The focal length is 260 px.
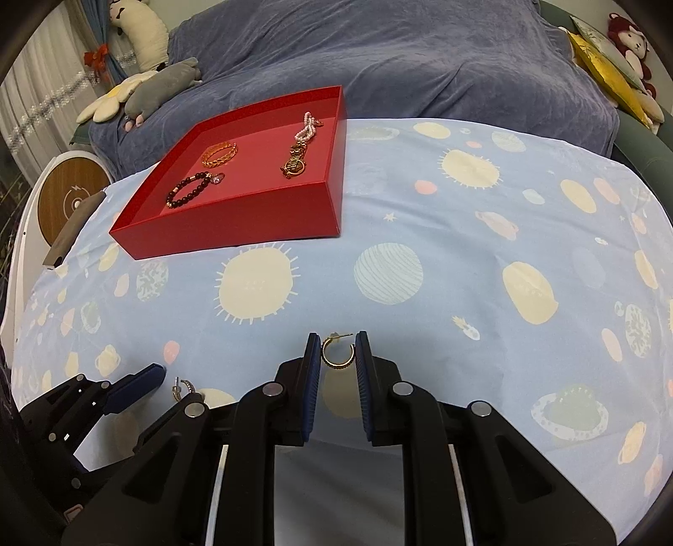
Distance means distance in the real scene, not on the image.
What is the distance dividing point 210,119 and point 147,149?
31.25 inches

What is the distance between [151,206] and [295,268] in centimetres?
22.6

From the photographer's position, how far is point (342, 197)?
0.211 meters

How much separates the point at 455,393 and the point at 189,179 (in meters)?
0.371

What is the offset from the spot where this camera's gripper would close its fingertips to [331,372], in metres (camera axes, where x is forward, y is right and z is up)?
(0.009, -0.004, -0.020)

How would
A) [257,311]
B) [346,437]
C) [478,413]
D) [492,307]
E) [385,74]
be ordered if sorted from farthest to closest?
[385,74]
[257,311]
[492,307]
[346,437]
[478,413]

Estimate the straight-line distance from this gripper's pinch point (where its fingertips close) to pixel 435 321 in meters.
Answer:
0.061

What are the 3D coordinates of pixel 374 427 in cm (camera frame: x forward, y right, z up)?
(6.4, 1.1, -4.4)

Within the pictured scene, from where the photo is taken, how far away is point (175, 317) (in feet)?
0.580

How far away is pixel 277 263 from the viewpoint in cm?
18.9

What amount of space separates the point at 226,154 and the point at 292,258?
9.67 inches

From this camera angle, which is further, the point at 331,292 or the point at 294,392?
the point at 331,292

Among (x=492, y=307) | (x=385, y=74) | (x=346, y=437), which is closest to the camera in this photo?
(x=346, y=437)

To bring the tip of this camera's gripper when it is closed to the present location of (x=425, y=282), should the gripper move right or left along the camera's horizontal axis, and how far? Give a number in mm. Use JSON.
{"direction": "right", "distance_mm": 56}

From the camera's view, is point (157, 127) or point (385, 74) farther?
point (157, 127)

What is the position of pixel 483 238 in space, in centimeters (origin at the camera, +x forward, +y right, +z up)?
(17.0, 11.0, 2.6)

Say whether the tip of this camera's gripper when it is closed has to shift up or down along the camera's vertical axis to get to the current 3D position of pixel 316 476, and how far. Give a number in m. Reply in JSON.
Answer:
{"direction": "down", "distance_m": 0.071}

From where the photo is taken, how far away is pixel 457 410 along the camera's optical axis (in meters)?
0.068

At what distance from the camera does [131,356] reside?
0.161 m

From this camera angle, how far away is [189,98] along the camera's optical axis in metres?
0.706

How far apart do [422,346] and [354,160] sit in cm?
19.4

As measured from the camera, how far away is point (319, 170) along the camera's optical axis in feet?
0.807

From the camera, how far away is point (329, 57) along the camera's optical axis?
0.627m

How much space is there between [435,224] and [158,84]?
132.1 centimetres

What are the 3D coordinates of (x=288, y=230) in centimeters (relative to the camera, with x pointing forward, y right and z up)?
(18.7, -3.6, 3.1)

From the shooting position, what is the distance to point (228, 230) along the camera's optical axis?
188mm
